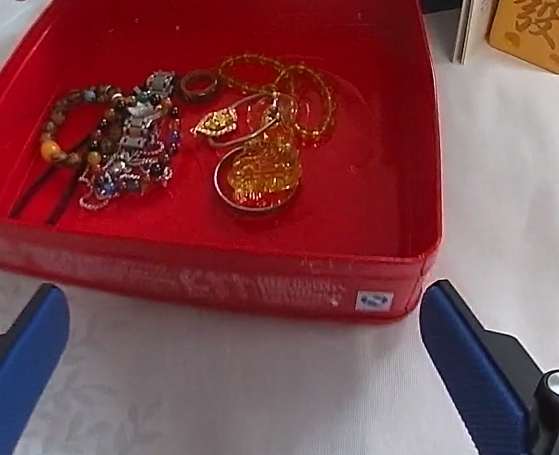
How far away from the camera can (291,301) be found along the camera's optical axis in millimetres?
208

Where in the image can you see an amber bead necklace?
[307, 88]

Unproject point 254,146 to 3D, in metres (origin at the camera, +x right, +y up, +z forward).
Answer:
(-0.014, 0.047, 0.276)

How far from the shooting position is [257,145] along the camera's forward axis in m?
0.275

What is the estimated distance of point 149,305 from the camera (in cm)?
23.9

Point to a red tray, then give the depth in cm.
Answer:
(183,267), 19.3 cm

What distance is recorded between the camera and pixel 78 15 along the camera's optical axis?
0.321m

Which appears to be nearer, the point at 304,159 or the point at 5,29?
the point at 304,159

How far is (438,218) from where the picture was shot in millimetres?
172

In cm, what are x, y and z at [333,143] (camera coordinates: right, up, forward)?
(3.3, 5.0, 28.1)

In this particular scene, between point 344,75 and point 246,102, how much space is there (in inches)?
2.78

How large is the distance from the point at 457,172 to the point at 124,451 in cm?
23.0

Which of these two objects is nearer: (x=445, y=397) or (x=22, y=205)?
(x=445, y=397)

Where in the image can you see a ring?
(183,92)

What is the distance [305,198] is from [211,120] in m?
0.080

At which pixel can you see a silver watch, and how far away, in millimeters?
(141,123), 280 millimeters

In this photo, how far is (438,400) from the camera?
0.661 feet

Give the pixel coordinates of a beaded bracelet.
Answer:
[70,127]

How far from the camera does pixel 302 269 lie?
0.180 meters

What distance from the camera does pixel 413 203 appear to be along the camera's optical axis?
0.241m

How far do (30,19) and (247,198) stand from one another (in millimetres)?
328

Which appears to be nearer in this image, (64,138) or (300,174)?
(300,174)
